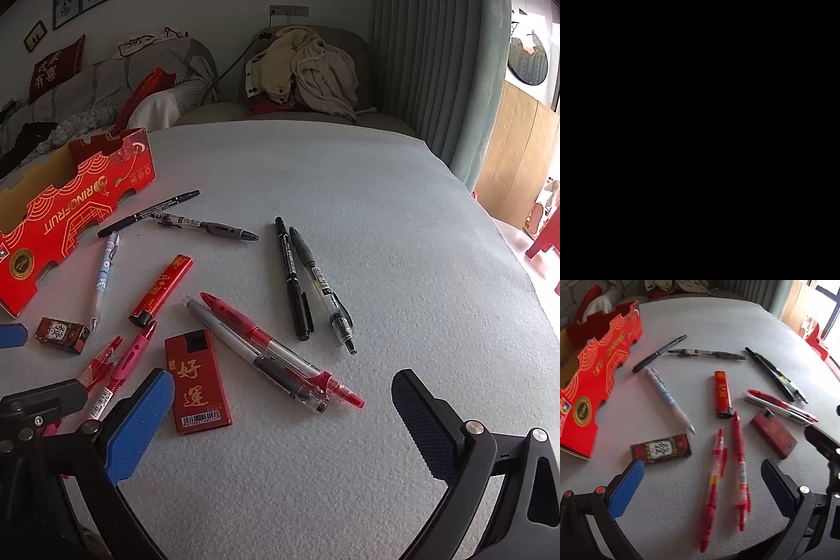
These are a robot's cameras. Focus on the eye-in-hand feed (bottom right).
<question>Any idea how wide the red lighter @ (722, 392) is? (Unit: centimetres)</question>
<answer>2.0 centimeters</answer>
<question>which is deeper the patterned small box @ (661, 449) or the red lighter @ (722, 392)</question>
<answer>the red lighter</answer>
